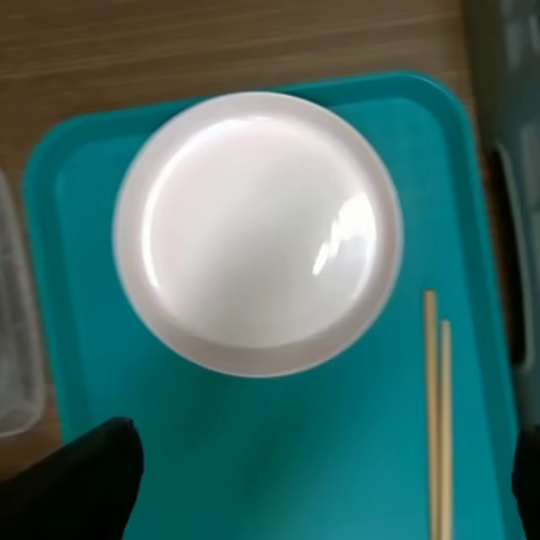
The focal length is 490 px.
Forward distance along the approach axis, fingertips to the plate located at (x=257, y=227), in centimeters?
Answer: 24.3 centimeters.
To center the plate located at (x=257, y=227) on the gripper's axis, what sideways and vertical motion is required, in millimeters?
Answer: Left 50 millimeters / down 48 millimeters.
